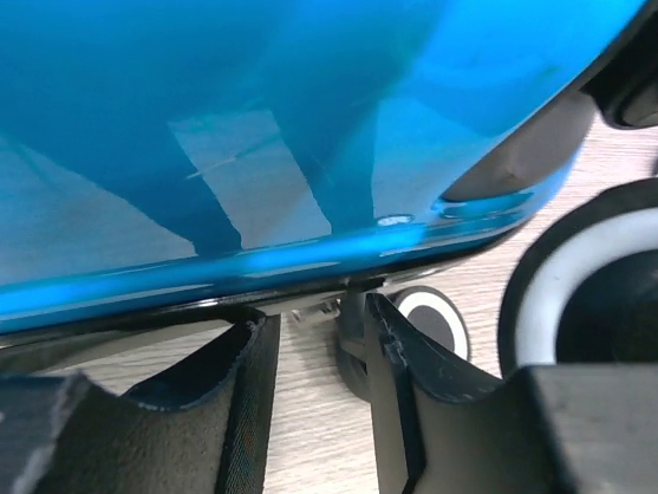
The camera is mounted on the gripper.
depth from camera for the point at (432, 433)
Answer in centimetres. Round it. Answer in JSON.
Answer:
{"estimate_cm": 5}
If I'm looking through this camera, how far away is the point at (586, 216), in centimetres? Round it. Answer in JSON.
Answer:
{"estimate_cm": 7}
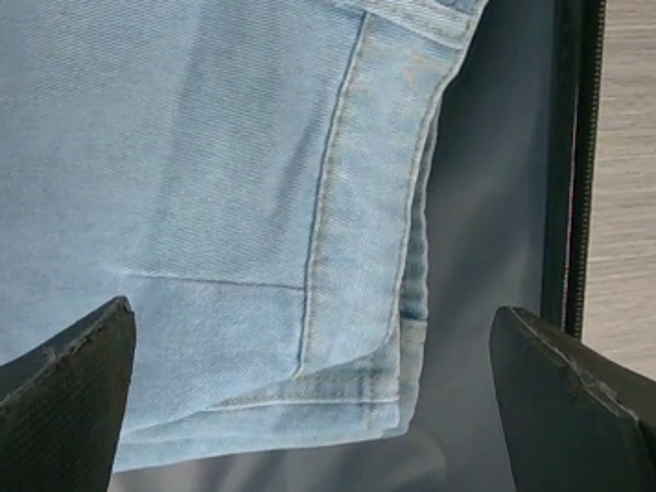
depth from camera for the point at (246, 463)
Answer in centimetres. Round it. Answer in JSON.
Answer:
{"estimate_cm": 34}
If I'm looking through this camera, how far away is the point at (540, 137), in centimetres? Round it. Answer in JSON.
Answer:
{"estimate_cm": 25}
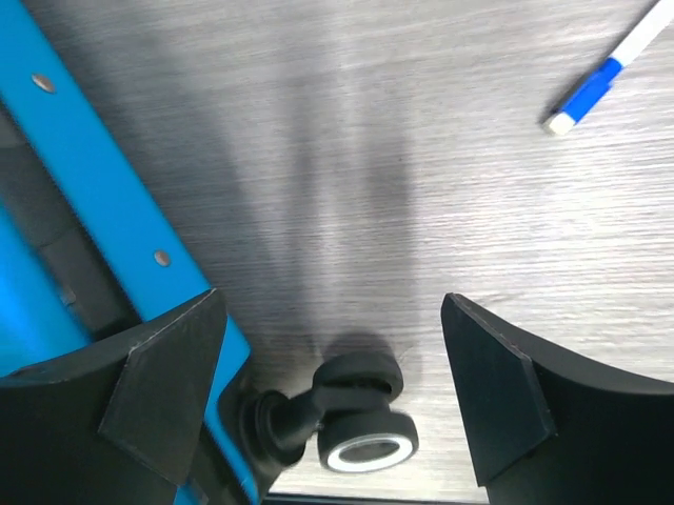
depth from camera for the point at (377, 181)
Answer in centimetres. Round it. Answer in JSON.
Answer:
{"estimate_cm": 23}
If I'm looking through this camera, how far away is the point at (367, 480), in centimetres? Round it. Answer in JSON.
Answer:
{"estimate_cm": 29}
